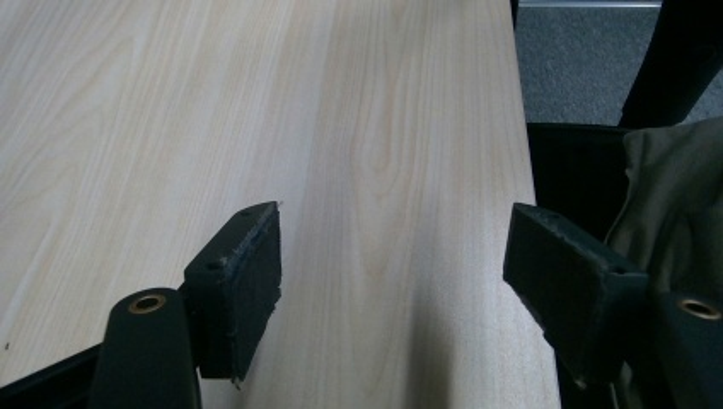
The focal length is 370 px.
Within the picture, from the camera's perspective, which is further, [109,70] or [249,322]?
[109,70]

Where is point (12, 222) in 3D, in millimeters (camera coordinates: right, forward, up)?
(-172, 181, -9)

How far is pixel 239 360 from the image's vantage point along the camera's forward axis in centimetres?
7.5

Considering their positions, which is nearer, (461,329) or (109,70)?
(461,329)

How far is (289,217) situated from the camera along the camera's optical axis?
0.17 meters

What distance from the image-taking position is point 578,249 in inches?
2.94

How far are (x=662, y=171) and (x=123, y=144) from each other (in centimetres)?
33.8

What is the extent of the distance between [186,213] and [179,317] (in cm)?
12.5

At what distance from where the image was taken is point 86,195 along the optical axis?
7.30 inches

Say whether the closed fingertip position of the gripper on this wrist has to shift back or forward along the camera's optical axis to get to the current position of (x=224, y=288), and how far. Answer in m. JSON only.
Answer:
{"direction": "back", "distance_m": 0.043}

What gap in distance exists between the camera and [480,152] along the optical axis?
0.18 metres

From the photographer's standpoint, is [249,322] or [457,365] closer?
[249,322]

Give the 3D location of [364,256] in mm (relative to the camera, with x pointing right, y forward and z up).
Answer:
(1, 162, -23)

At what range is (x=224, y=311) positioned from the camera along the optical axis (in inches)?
2.81

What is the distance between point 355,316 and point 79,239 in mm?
137

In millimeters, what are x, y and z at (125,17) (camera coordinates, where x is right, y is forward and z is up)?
(-156, 243, 124)

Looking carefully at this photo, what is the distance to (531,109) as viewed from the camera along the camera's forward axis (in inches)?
37.33

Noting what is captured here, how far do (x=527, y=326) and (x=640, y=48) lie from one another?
47.59 inches

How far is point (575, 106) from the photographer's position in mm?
943

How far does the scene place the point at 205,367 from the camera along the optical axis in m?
0.07

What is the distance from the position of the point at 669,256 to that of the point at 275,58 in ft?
0.88

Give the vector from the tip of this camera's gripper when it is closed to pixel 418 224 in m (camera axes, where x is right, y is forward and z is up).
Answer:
(0.016, 0.053, -0.001)

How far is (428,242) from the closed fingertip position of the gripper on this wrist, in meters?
0.05

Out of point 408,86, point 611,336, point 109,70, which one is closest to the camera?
point 611,336

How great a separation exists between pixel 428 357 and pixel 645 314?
0.289ft

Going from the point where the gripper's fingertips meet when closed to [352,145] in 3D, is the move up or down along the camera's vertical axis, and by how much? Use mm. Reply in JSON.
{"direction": "up", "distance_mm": 37}

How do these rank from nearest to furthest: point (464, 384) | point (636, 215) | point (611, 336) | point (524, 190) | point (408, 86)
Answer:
point (611, 336) < point (464, 384) < point (524, 190) < point (408, 86) < point (636, 215)
